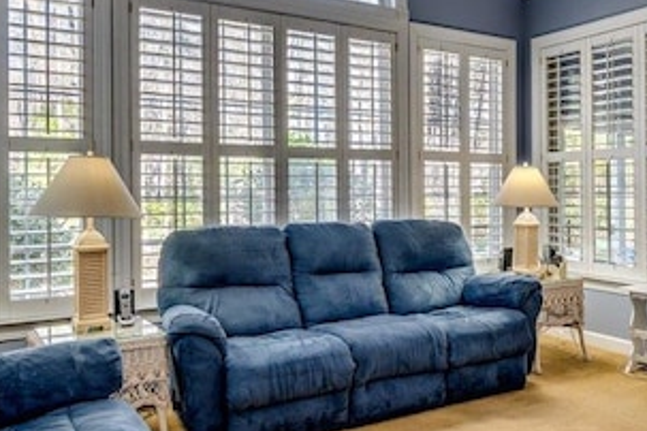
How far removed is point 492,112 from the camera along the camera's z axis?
536 cm

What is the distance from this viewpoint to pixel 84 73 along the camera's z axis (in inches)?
153

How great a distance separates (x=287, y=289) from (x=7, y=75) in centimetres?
187

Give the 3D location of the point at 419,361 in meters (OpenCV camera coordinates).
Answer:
(0.52, 0.77, 3.65)

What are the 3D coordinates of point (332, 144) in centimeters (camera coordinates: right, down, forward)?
(7, -50, 466)

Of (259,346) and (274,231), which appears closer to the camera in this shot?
(259,346)

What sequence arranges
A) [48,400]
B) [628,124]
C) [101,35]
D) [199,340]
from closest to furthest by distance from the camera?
1. [48,400]
2. [199,340]
3. [101,35]
4. [628,124]

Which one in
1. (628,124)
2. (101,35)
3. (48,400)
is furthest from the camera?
(628,124)

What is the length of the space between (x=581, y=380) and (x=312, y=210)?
80.3 inches

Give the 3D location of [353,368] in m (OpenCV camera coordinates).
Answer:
(0.16, 0.75, 3.46)

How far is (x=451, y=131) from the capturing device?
5163mm

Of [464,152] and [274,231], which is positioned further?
[464,152]

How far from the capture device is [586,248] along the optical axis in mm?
5041

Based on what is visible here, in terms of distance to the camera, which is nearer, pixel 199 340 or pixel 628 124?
pixel 199 340

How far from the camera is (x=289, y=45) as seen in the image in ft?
14.6

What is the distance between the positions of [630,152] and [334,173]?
6.94ft

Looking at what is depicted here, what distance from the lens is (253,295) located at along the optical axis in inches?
152

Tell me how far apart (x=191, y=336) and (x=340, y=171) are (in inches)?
73.3

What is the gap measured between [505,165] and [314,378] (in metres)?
2.83

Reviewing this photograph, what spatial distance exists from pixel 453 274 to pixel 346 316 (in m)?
0.87

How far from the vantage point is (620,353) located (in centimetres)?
479

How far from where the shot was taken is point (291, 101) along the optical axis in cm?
450

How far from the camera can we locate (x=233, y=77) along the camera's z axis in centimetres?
430
